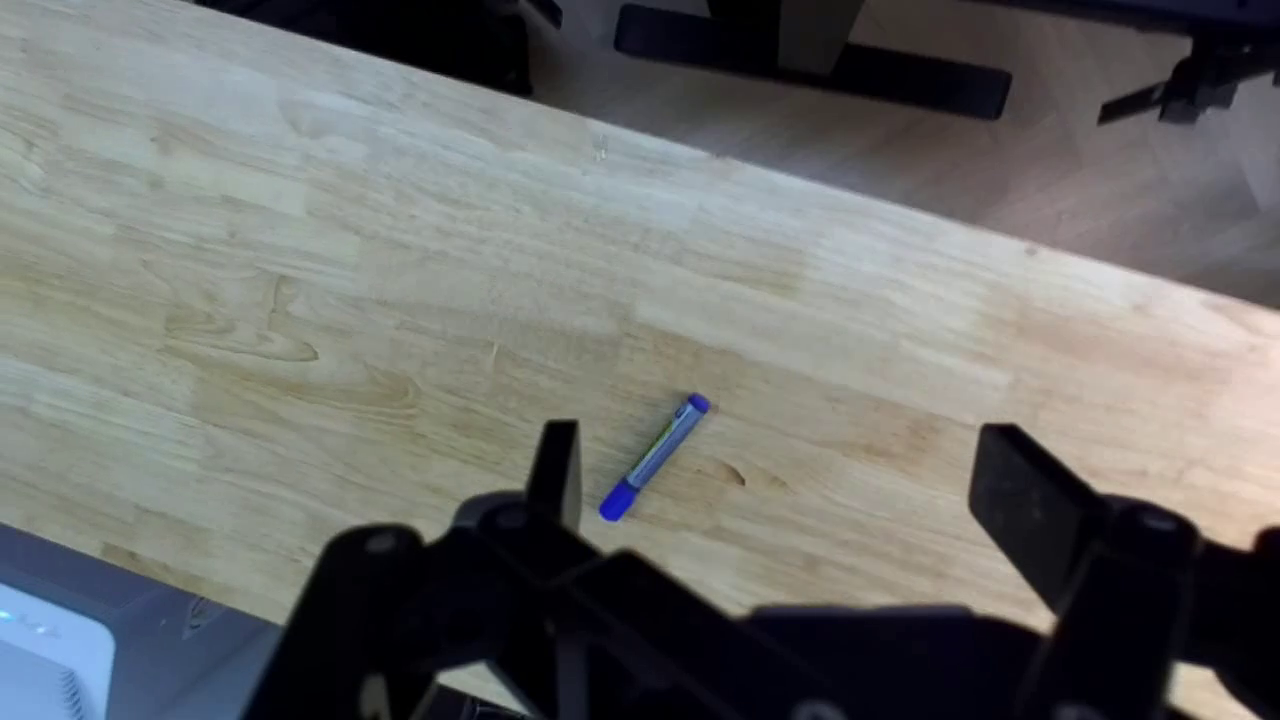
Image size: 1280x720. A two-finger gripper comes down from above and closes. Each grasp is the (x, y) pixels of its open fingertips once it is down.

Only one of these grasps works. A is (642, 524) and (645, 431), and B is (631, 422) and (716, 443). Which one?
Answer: B

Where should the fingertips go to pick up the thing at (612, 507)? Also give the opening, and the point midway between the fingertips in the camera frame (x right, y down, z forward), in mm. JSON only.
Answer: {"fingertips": [[636, 441], [673, 469]], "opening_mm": 37, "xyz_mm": [9, 73, 587]}

